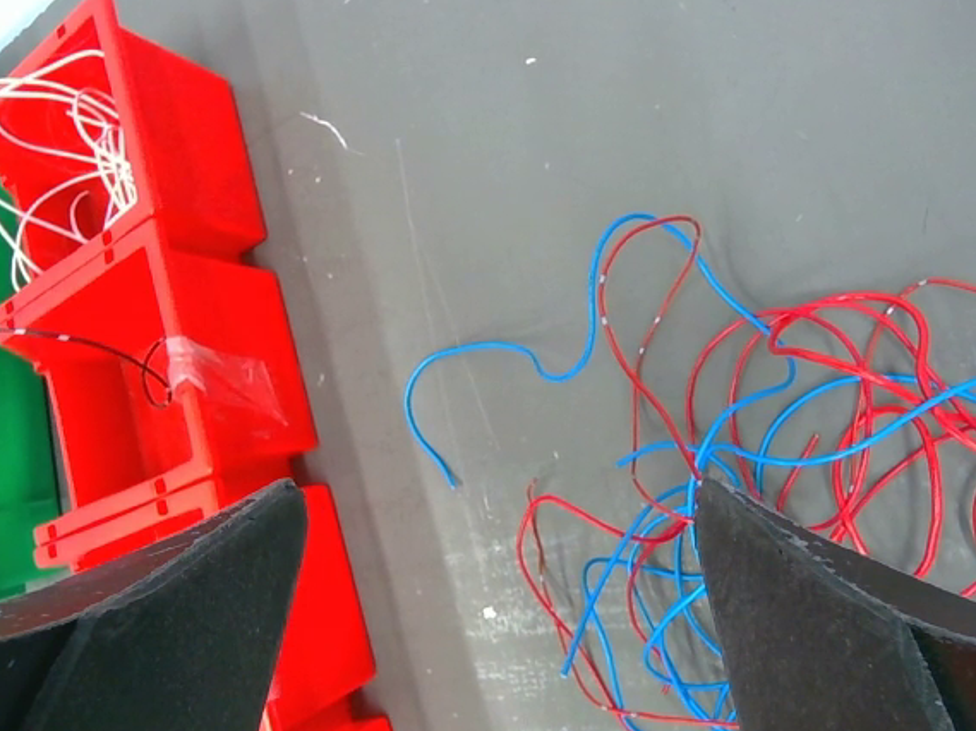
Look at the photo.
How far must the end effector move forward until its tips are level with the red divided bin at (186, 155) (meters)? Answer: 0.234
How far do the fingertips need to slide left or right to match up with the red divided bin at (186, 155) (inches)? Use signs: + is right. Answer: -6.4
